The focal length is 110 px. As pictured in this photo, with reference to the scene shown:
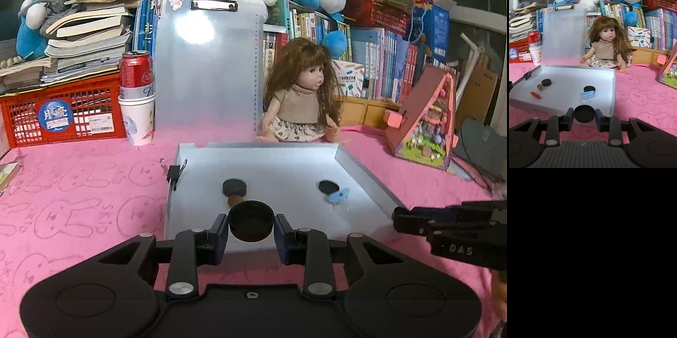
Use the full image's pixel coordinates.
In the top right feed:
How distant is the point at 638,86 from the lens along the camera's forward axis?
0.354 metres

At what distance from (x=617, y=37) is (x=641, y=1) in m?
0.345

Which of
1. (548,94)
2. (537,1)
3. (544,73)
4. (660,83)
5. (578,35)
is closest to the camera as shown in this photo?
(548,94)

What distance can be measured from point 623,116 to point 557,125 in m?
0.194

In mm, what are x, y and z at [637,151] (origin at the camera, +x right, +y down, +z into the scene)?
(25, 36, 47)

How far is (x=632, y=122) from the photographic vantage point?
81mm

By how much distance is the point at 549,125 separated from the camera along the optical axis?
0.239 ft

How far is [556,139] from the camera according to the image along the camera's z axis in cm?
5.8

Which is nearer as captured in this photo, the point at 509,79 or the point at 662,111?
the point at 662,111

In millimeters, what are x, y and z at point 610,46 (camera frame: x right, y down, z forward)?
(73, -158, 440)

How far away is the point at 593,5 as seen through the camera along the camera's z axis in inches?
18.74

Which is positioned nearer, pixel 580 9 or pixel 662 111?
pixel 662 111

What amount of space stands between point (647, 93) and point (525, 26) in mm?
653

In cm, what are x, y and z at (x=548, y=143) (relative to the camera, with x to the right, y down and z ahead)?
(-2.5, 3.4, 5.3)

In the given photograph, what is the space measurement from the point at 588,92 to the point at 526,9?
56.3 cm

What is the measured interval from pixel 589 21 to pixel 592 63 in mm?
215

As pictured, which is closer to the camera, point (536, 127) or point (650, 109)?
point (536, 127)

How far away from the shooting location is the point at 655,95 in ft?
1.019

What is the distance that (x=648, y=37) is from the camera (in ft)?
1.534

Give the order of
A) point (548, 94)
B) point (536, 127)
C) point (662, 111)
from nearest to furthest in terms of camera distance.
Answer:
point (536, 127)
point (662, 111)
point (548, 94)

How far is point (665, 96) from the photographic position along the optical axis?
0.301 meters

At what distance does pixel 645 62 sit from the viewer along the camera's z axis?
0.517 meters

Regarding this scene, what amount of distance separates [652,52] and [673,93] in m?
0.256
